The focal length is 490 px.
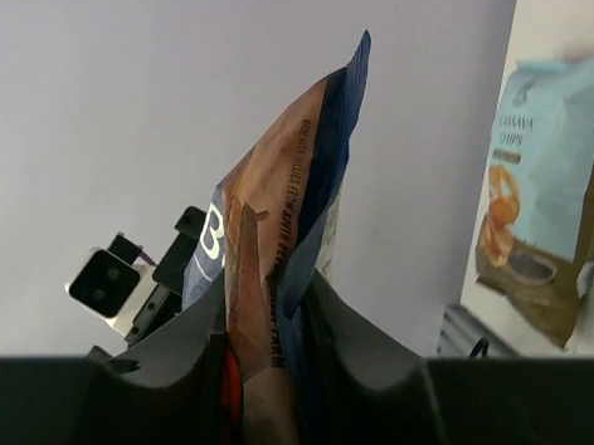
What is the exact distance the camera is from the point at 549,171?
445 mm

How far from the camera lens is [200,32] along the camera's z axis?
2.408 feet

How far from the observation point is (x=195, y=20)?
2.399ft

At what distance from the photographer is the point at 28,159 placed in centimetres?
75.8

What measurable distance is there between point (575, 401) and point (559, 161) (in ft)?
1.513

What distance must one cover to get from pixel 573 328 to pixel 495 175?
0.164m

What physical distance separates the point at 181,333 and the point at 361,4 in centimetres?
74.3

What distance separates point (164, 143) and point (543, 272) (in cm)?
55.4

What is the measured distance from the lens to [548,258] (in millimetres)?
453

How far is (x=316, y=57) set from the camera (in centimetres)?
74.5

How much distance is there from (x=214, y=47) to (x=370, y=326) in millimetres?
717

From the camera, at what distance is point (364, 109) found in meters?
0.760

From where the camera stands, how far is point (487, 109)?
2.518 feet

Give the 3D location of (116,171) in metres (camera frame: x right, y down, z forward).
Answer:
(-0.286, -0.081, 0.766)

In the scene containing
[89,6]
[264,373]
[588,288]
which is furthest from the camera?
[89,6]

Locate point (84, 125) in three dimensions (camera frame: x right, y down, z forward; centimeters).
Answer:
(-33.2, -15.3, 75.2)

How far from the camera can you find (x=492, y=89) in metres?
0.763

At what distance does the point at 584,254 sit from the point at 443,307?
0.384 metres

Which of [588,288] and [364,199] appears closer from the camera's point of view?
[588,288]

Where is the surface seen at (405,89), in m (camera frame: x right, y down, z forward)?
(0.166, -0.204, 0.758)

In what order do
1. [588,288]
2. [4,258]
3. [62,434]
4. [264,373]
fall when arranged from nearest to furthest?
1. [62,434]
2. [264,373]
3. [588,288]
4. [4,258]

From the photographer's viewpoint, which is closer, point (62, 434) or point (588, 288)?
point (62, 434)
